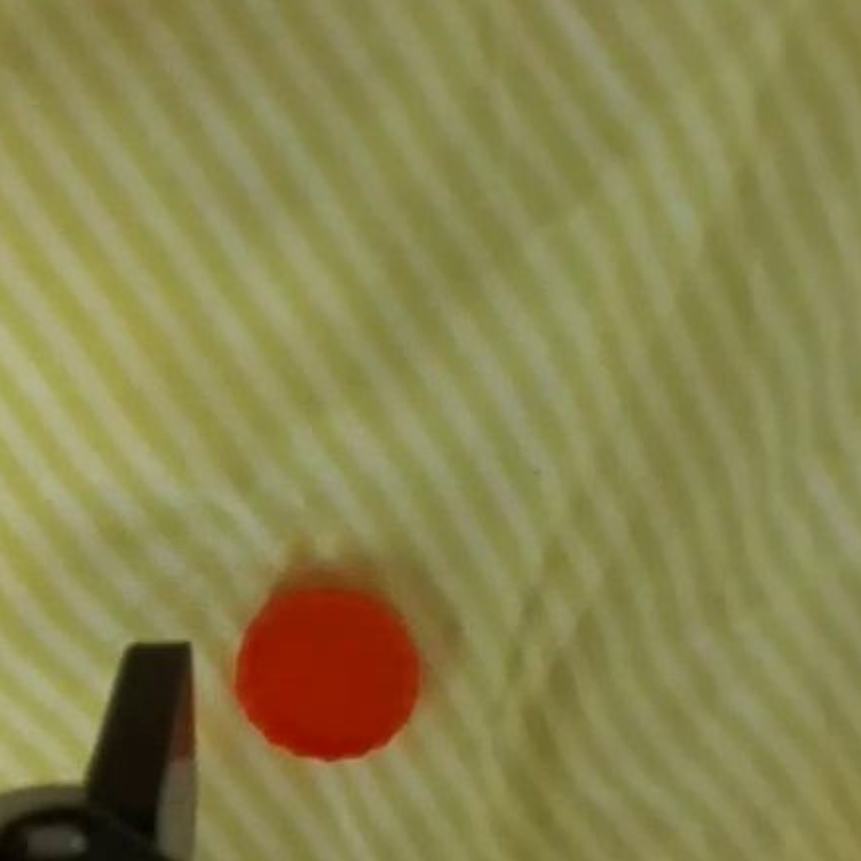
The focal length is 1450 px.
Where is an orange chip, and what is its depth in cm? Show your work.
Pixel: (328, 672)
Opposite edges: (261, 602), (396, 738)
Span in the image = √((396 − 261)² + (738 − 602)²) = 192 px
Real span ≈ 3.4 cm
Distance = focal length × real span ÷ span in the image = 1450 × 3.4 ÷ 192 = 25.7 cm
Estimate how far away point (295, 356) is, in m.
0.239
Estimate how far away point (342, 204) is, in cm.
23.2
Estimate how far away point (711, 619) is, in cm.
25.7
